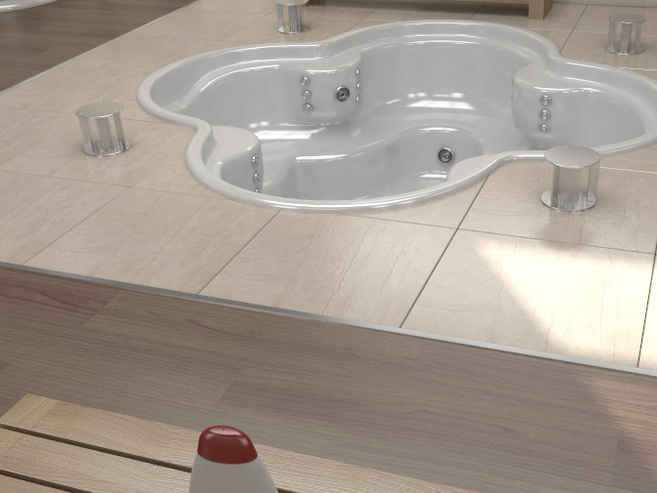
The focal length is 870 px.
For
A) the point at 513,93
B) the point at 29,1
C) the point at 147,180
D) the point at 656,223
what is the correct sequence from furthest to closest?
the point at 29,1 > the point at 513,93 > the point at 147,180 > the point at 656,223

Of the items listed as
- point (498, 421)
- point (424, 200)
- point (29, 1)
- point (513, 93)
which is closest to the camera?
point (498, 421)

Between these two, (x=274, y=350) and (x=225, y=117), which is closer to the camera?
(x=274, y=350)

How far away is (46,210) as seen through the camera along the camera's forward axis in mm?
2506

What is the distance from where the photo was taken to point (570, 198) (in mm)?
2312

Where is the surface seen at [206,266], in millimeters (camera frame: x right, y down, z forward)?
(-301, 49, 2165)

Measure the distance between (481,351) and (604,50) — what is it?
7.39 ft

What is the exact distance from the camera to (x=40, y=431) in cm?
142

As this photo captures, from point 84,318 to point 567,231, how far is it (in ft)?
3.95

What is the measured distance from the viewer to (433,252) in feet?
7.07

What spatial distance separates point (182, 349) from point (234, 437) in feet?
2.99

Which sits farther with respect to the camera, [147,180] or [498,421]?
[147,180]

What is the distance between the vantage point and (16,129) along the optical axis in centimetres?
311

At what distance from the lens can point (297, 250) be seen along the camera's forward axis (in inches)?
86.8

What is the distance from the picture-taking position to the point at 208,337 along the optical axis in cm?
188

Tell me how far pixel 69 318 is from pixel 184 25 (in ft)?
8.53

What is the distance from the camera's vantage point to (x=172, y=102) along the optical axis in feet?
11.9

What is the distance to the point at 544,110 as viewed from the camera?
340 centimetres

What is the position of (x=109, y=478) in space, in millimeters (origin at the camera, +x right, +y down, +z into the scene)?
(-329, 351, 1312)

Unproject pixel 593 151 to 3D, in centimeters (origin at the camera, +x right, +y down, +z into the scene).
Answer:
(72, -26, 232)

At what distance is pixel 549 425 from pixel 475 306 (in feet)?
1.39

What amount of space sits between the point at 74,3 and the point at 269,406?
376cm

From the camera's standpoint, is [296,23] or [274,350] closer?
[274,350]
